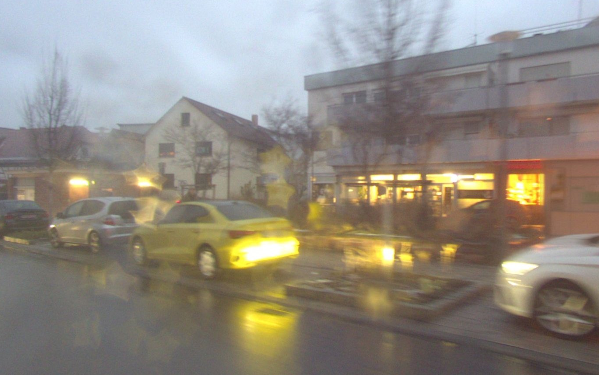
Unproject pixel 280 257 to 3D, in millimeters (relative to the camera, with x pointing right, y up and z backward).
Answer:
(-345, -1248, -8010)

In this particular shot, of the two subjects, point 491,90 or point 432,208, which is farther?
point 491,90

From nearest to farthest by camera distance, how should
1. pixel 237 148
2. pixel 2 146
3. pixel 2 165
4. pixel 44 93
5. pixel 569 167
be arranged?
pixel 44 93 < pixel 569 167 < pixel 237 148 < pixel 2 165 < pixel 2 146

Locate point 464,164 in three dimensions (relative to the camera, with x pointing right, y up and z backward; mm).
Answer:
(9626, 1307, -25239)

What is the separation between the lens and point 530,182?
101 feet

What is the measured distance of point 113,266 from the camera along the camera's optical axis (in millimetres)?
11588

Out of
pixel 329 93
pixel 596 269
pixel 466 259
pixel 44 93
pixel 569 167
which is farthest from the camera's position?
pixel 569 167

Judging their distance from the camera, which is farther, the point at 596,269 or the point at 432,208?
the point at 432,208

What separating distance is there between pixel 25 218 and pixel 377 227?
13188 millimetres

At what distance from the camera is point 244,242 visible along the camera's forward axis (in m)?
7.65

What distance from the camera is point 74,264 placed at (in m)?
10.8

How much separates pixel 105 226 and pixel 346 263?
21.3 ft

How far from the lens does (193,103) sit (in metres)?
39.0

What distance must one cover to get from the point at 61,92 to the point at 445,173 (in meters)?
20.8

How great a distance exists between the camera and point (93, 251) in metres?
11.8

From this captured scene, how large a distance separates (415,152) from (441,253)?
1757cm

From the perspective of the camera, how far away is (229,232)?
25.3ft

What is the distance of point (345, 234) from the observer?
11.6 metres

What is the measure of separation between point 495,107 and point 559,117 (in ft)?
11.0

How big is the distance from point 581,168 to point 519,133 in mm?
3832

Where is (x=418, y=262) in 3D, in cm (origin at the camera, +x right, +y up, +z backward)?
(269, -164, -983)

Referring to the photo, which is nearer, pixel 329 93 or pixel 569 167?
pixel 329 93

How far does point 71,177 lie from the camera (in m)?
23.4
